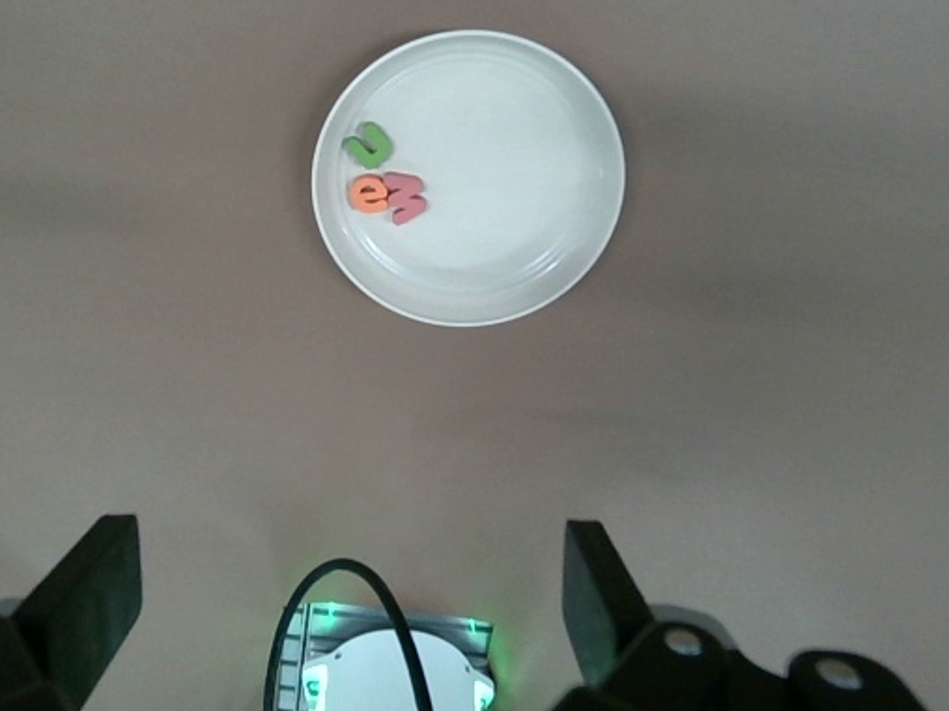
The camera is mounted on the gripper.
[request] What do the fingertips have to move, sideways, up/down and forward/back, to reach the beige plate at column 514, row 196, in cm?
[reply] right: 8.6cm; up: 7.3cm; forward: 32.6cm
